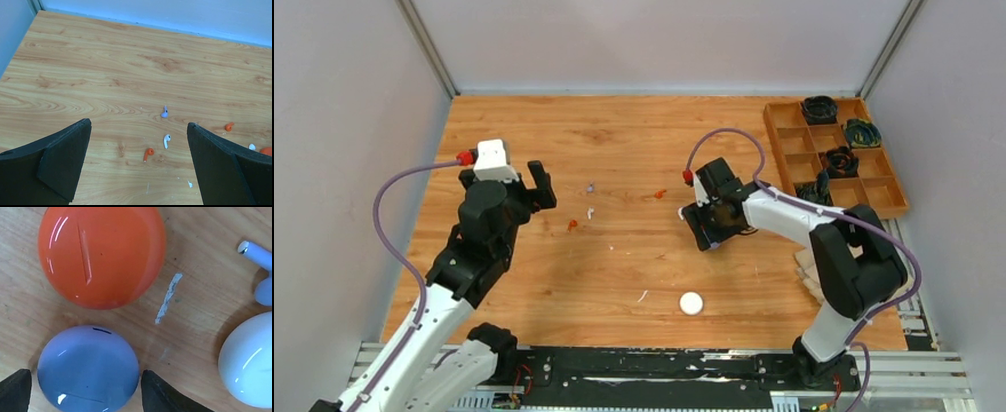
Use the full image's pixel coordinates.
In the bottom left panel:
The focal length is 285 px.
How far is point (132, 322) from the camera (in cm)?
13.9
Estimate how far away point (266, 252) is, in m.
0.119
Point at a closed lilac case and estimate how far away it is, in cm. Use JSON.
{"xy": [87, 364], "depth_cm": 12.8}
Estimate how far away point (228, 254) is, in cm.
12.3
